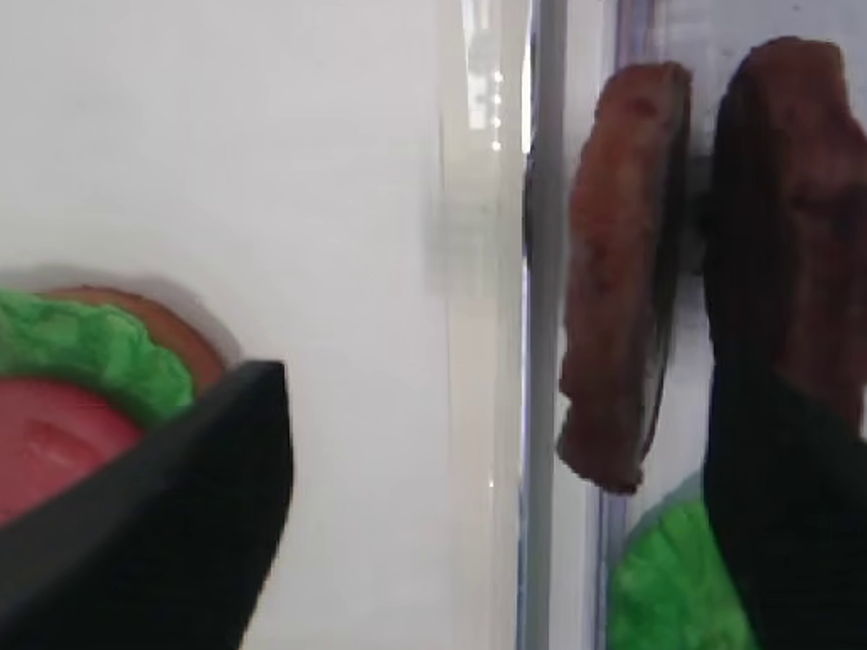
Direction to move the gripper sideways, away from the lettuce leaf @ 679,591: left.
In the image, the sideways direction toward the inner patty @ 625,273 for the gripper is right.
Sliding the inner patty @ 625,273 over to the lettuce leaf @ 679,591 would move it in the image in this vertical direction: down.
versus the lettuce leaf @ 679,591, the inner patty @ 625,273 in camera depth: closer
